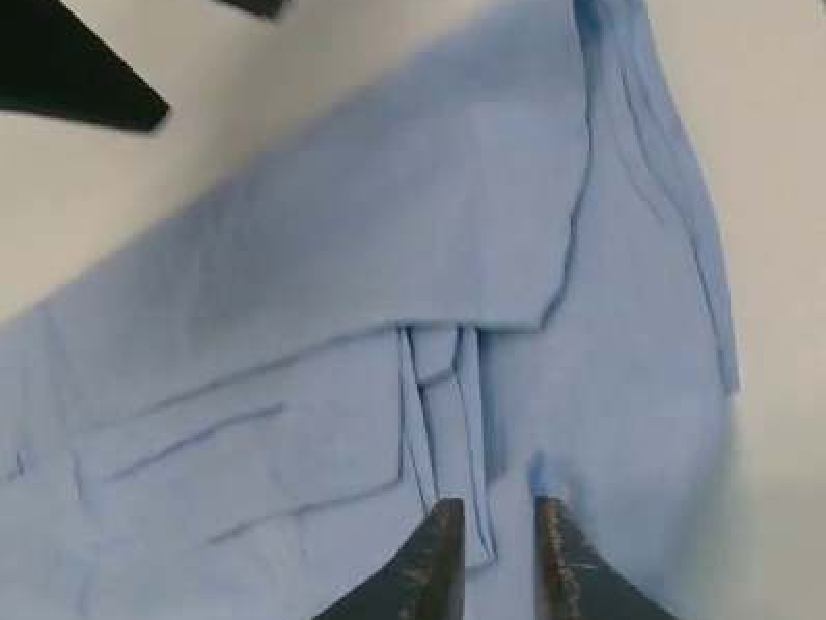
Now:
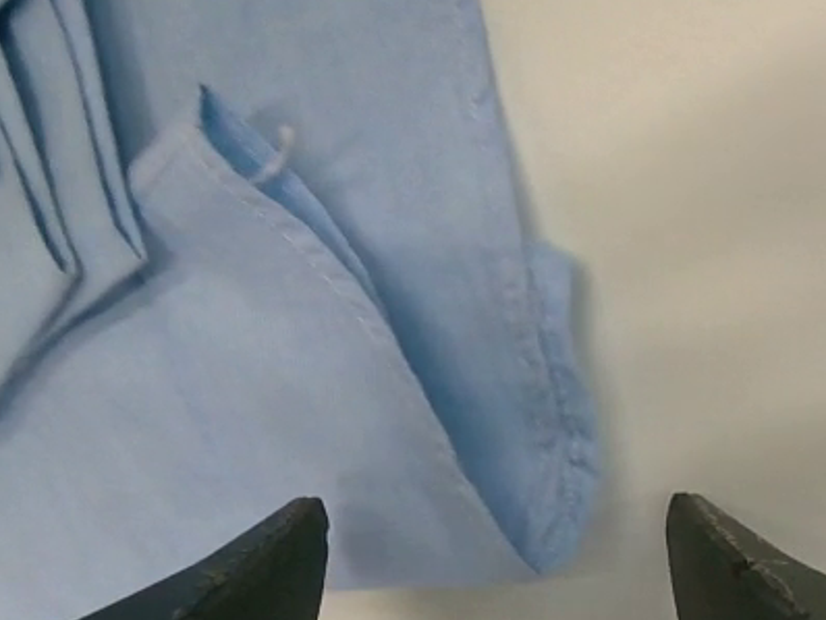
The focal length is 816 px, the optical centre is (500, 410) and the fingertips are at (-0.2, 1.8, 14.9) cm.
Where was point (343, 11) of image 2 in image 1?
[642, 428]
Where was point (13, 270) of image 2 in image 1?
[393, 544]
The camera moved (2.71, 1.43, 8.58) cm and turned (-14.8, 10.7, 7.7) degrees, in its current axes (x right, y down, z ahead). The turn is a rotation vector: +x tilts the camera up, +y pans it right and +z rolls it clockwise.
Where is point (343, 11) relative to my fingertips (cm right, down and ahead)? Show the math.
Same point in image 1: (642, 428)
Lens distortion: small
With the camera's turn undone = (642, 428) rotated by (14.8, -10.7, -7.7) degrees = (476, 206)
Disparity in y = 206 - 11 = 195 px
Pixels from centre = 206 - 410 = -204 px
Depth = (focal length × move down - pixels from centre × move ahead) / disparity = (816 × 1.43 - (-204) × 8.58) / 195 = (1166.88 - (-1750.32)) / 195 = 2917.2 / 195 = 15.0 cm
Right of the camera = (x - centre x) × depth / focal length = (343 - 500) × 15.0 / 816 = -2.9 cm
Down from the camera = (y - centre y) × depth / focal length = (11 - 410) × 15.0 / 816 = -7.3 cm
From the fingertips = (right, down, depth) - fingertips = (-2.9, -7.3, 15.0) - (-0.2, 1.8, 14.9) = (-2.7, -9.1, 0.1) cm
Between the fingers? no
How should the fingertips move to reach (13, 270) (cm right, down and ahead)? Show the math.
Same point in image 1: (393, 544)
Lens distortion: small
With the camera's turn undone = (393, 544) rotated by (14.8, -10.7, -7.7) degrees = (239, 357)
Disparity in x = 239 - 13 = 226 px
Pixels from centre = 239 - 500 = -261 px
Depth = (focal length × move right - pixels from centre × move ahead) / disparity = (816 × 2.71 - (-261) × 8.58) / 226 = (2211.36 - (-2239.38)) / 226 = 4450.74 / 226 = 19.7 cm
Right of the camera = (x - centre x) × depth / focal length = (13 - 500) × 19.7 / 816 = -11.8 cm
Down from the camera = (y - centre y) × depth / focal length = (270 - 410) × 19.7 / 816 = -3.4 cm
From the fingertips = (right, down, depth) - fingertips = (-11.8, -3.4, 19.7) - (-0.2, 1.8, 14.9) = (-11.6, -5.2, 4.8) cm
Between the fingers? no
